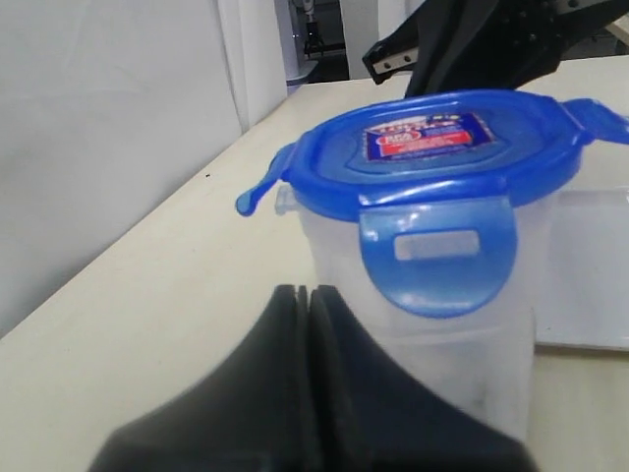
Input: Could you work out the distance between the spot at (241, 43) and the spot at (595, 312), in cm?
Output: 58.4 centimetres
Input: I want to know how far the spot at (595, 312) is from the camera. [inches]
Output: Roughly 11.8 inches.
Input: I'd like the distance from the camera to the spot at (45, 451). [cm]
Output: I'd estimate 28.2 centimetres.
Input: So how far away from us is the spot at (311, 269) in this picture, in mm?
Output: Approximately 392 millimetres.
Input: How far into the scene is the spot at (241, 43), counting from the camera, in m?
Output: About 0.710 metres.
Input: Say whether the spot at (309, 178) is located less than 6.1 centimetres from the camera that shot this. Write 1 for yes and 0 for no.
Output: 0
